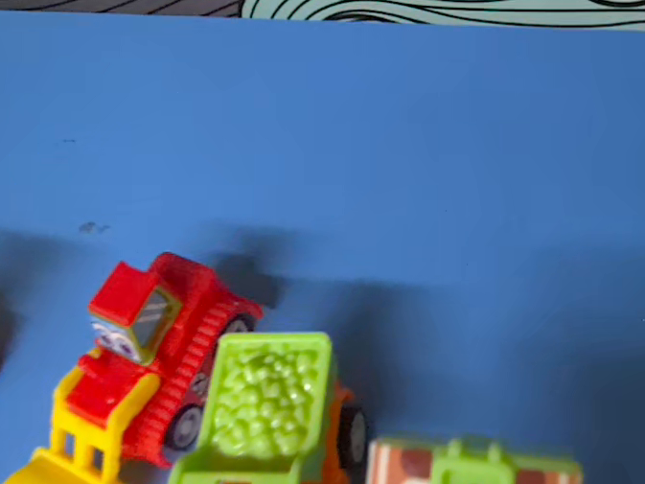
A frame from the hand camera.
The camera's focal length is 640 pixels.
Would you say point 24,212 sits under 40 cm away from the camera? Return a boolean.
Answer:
True
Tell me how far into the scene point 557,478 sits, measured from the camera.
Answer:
7 cm
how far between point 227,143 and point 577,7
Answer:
28 cm
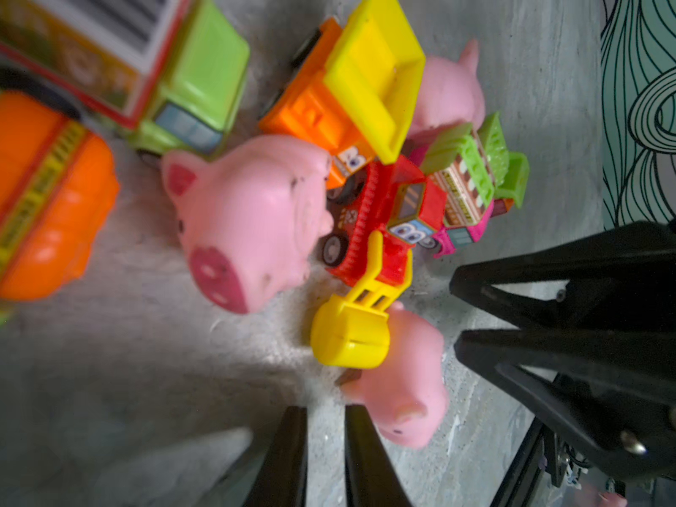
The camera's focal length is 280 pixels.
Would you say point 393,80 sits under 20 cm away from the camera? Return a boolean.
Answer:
True
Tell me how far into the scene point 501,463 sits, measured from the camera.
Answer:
22 cm
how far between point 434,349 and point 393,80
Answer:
9 cm
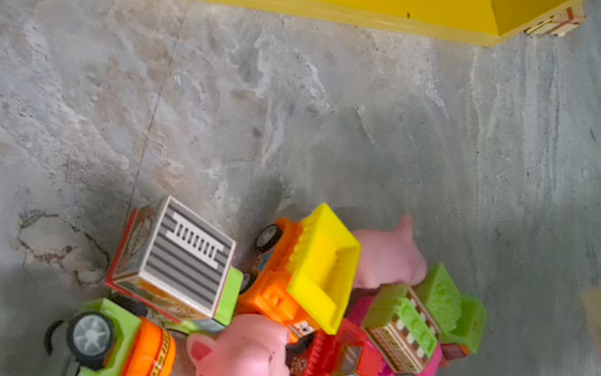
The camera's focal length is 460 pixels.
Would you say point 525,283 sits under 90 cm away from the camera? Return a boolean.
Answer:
True
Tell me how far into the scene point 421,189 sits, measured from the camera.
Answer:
30 cm
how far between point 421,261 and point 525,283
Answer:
17 cm
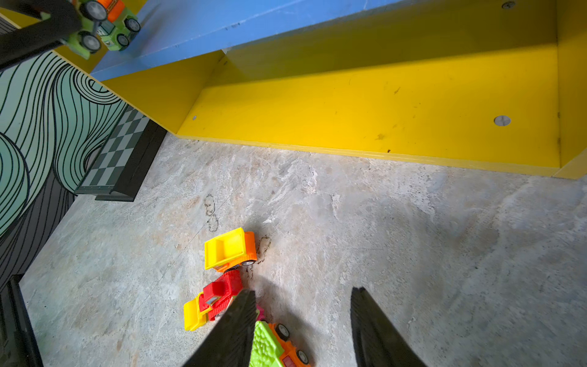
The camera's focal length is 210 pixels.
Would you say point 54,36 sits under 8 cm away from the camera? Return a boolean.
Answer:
False
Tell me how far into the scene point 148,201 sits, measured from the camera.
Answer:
35 cm
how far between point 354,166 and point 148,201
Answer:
35 cm
